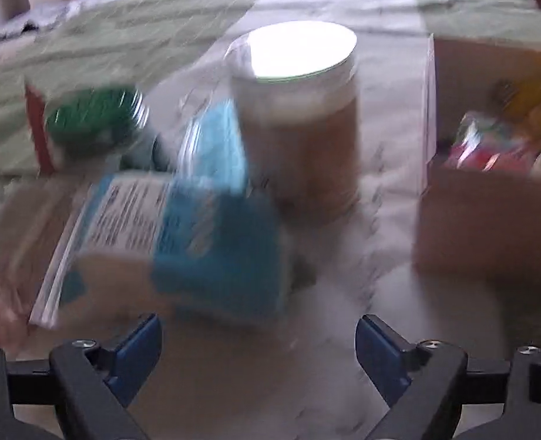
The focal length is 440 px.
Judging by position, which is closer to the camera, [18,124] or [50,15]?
[18,124]

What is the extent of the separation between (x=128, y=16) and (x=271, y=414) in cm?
89.7

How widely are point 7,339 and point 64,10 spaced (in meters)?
1.274

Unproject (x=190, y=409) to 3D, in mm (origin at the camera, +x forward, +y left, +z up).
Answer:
(169, 33, -79)

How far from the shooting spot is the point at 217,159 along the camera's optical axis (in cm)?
30.0

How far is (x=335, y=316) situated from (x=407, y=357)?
0.353ft

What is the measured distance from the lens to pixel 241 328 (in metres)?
0.200

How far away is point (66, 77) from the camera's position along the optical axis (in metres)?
0.559

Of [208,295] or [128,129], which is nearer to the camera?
[208,295]

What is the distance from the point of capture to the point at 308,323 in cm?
19.8

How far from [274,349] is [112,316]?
8.2 centimetres

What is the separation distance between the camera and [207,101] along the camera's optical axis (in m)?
0.412

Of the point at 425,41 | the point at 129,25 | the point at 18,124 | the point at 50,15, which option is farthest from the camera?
the point at 50,15

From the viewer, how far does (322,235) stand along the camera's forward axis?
24.4cm

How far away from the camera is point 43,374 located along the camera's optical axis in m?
0.078

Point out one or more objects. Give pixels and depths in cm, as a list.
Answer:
- pink packet [486,151]: 24.1 cm
- green-lidded tub [93,119]: 24.6 cm
- blue-and-white pack [192,233]: 18.7 cm
- white lid [298,50]: 22.3 cm

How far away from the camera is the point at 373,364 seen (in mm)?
111

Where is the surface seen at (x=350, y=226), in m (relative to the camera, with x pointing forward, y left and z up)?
(0.248, -0.046, -0.004)
